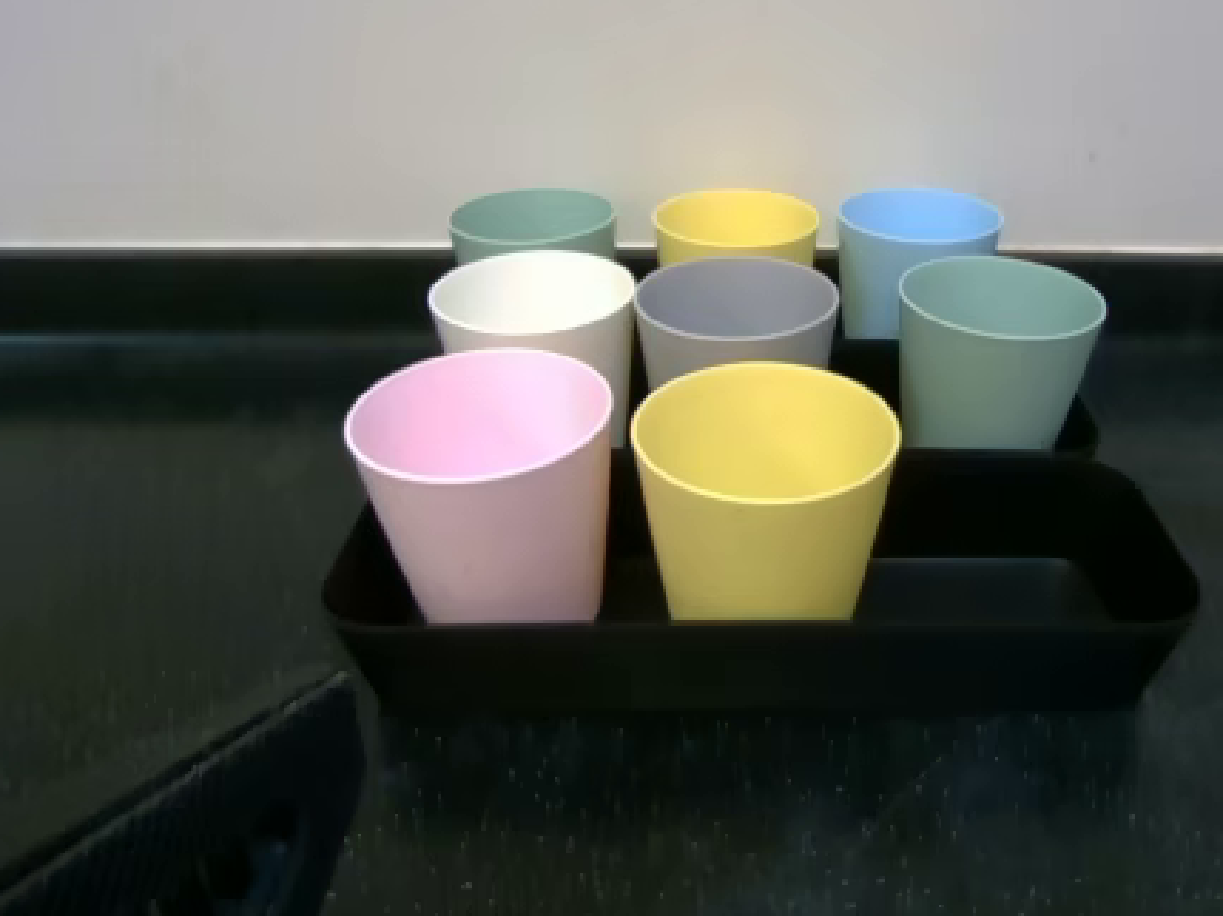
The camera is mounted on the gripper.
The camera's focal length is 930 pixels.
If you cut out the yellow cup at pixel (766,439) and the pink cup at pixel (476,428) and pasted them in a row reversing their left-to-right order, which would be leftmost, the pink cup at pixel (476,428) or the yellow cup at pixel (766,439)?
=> the yellow cup
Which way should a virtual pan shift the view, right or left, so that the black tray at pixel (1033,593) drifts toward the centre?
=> right
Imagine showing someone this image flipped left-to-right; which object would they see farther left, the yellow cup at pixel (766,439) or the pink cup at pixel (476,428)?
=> the yellow cup
